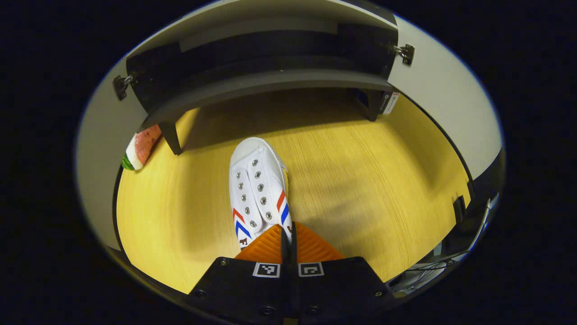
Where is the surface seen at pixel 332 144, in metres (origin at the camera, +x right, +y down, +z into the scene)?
(0.081, -0.041, 0.248)

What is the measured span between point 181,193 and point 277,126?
0.231 metres

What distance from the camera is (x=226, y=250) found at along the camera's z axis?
14.6cm

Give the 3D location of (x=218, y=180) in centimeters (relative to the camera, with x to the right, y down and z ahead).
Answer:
(-11.3, 2.9, 21.4)

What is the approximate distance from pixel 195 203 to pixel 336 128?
29.8 cm

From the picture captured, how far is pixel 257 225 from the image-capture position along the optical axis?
130mm

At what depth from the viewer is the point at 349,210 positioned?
0.571ft

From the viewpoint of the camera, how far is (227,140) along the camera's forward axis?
0.262 meters

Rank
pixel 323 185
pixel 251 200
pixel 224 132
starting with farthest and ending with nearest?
1. pixel 224 132
2. pixel 323 185
3. pixel 251 200

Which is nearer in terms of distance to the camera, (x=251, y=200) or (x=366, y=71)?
(x=251, y=200)

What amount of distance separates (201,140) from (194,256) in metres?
0.255

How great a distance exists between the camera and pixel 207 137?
271mm

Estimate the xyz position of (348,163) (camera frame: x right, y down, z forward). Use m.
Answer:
(0.101, -0.002, 0.225)

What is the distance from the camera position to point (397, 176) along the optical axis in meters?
0.205

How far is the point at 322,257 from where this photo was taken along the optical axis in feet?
0.256

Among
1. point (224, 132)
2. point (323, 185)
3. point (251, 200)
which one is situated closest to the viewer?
point (251, 200)

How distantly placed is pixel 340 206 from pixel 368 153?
0.425 feet

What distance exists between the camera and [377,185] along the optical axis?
197mm

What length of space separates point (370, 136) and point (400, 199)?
0.155 m

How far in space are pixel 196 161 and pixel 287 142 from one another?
0.587 ft

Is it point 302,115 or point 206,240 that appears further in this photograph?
point 302,115

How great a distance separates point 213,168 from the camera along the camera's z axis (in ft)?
0.749

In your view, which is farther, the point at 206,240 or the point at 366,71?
the point at 366,71
